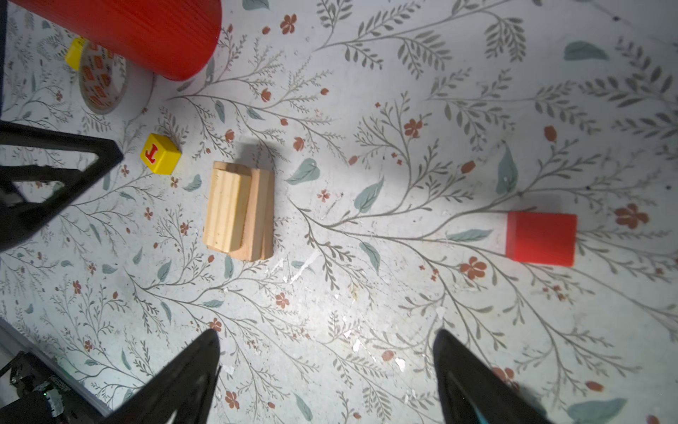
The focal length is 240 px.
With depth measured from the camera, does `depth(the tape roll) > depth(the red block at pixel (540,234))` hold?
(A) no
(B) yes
B
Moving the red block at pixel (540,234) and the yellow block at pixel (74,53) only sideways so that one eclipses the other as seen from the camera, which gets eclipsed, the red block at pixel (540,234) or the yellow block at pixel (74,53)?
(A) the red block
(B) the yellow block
B
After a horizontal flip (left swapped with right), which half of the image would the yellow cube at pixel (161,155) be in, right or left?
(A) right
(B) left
A
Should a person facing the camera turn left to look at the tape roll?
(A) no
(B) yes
A
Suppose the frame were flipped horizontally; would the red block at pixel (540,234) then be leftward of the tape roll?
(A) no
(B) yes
B
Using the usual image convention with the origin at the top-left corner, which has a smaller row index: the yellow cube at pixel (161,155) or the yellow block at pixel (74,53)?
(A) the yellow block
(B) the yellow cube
A
